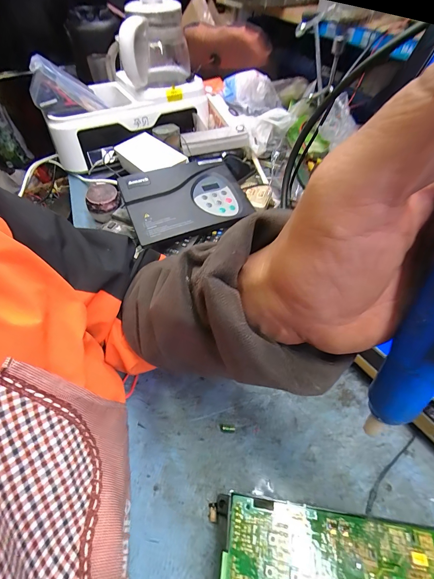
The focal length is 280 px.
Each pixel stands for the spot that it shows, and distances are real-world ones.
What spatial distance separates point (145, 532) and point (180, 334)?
20.3cm

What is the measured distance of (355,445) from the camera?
306 millimetres

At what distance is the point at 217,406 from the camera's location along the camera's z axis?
329mm

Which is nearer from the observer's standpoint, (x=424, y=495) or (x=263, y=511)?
(x=263, y=511)

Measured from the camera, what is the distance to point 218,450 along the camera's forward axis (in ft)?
0.986

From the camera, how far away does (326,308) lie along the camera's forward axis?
0.116m

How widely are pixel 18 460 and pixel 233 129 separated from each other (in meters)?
0.687

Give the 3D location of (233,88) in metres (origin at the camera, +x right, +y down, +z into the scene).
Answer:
(0.036, -0.448, 0.619)

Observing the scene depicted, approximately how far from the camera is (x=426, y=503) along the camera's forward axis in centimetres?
27.6

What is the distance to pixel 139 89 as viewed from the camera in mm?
581

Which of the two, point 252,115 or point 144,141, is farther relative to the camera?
point 252,115

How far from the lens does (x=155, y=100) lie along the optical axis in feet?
1.978

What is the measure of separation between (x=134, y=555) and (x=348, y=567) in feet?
0.576

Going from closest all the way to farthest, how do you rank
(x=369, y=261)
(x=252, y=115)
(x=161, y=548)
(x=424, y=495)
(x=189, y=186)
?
(x=369, y=261) → (x=161, y=548) → (x=424, y=495) → (x=189, y=186) → (x=252, y=115)

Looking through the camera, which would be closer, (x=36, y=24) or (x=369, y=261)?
(x=369, y=261)

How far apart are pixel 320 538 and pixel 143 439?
183 millimetres

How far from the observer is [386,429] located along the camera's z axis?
0.318 metres

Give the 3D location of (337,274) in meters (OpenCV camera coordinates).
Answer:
(0.042, -0.005, 0.100)

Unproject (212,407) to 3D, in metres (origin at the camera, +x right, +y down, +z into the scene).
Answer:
(-0.005, 0.138, 0.328)

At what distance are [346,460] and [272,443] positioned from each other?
0.250 ft

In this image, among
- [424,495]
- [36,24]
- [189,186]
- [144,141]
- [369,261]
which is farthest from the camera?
[36,24]

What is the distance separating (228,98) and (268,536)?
2.500 feet

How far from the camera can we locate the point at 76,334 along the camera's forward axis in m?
0.217
